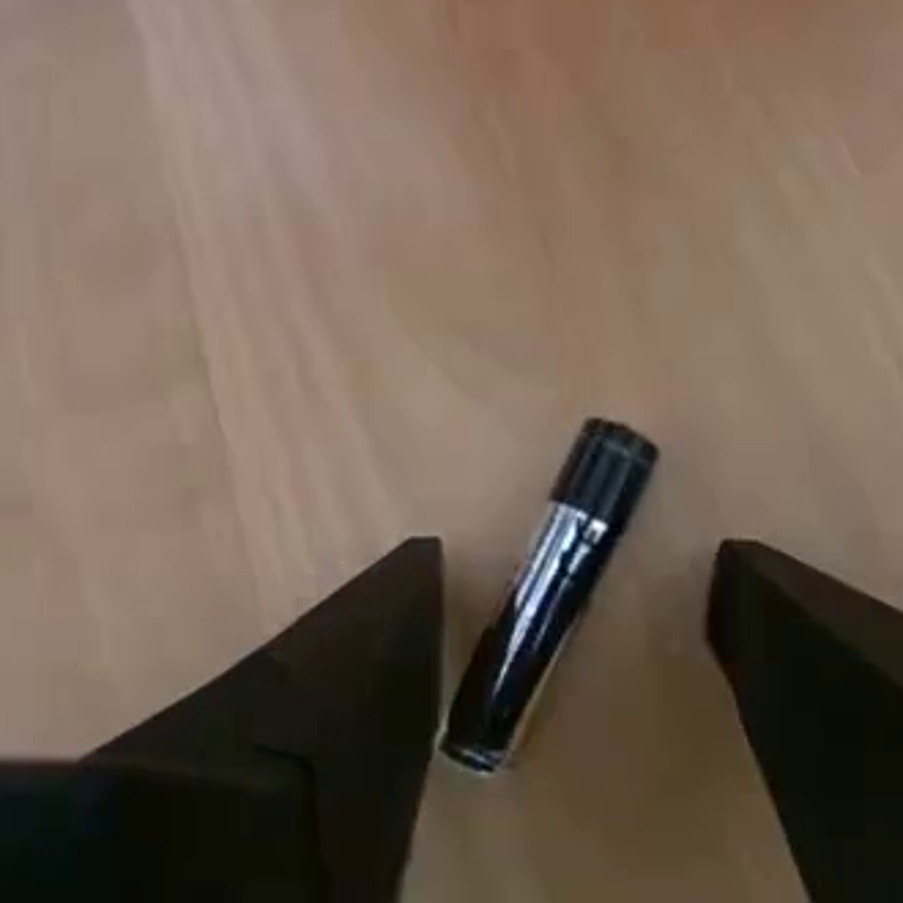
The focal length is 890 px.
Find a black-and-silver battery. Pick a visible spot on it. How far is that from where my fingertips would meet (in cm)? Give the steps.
Where the fingertips would meet: at (603, 574), depth ≈ 11.0 cm
Black-and-silver battery: at (543, 592), depth ≈ 10.0 cm
Ahead = object depth − fingertip depth = 10.0 − 11.0 = -1.0 cm
Right of the fingertips ≈ -0.8 cm
Down from the fingertips ≈ 0.0 cm
Straight-line distance = √(ahead² + right² + down²) = √((-1.0)² + (-0.8)² + 0.0²) = 1.3 cm
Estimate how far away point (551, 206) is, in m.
0.12
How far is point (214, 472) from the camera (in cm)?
11.3
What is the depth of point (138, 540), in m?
0.11
